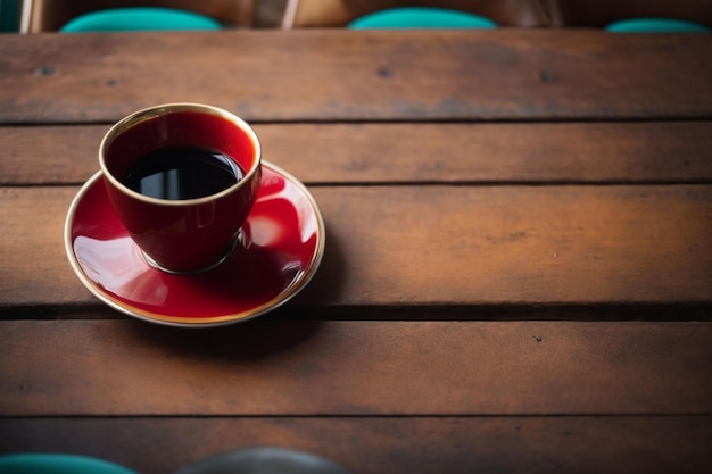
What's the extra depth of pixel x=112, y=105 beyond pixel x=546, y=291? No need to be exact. 4 inches
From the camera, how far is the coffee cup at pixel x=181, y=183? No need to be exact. 24 inches
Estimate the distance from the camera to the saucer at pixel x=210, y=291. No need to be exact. 24 inches
